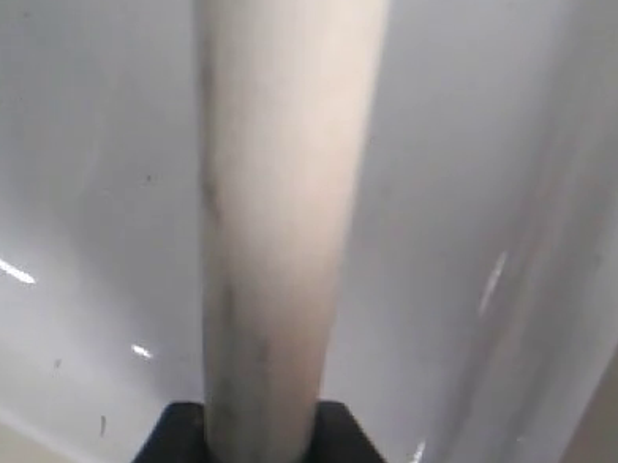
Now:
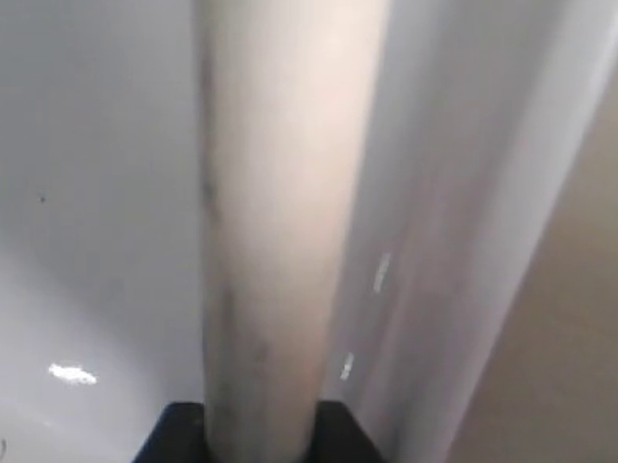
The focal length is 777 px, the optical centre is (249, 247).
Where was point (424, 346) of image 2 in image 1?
[547, 330]
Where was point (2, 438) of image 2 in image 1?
[102, 416]
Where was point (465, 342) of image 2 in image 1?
[592, 325]
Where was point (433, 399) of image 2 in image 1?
[554, 383]
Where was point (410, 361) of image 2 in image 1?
[530, 344]
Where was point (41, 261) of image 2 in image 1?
[149, 242]
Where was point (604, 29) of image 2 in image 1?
out of view
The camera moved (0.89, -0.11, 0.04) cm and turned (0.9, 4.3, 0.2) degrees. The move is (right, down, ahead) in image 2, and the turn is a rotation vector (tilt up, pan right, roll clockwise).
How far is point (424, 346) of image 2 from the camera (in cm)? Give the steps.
Same point in image 1: (547, 330)
Lens distortion: small
Corrected for the turn = (547, 330) rotated by (-0.9, -4.3, -0.2) degrees = (483, 339)
Shift in x = 483 − 424 = 59 px
Pixels from centre = 483 − 249 = 234 px
Depth = (focal length × move right − pixels from centre × move ahead) / shift = (777 × 0.89 − 234 × 0.04) / 59 = (691.53 − 9.36) / 59 = 682.17 / 59 = 11.6 cm
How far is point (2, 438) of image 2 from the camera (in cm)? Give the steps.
Same point in image 1: (102, 416)
Lens distortion: small
Corrected for the turn = (102, 416) rotated by (-0.9, -4.3, -0.2) degrees = (41, 433)
Shift in x = 41 − 2 = 39 px
Pixels from centre = 41 − 249 = -208 px
Depth = (focal length × move right − pixels from centre × move ahead) / shift = (777 × 0.89 − (-208) × 0.04) / 39 = (691.53 − (-8.32)) / 39 = 699.85 / 39 = 17.9 cm
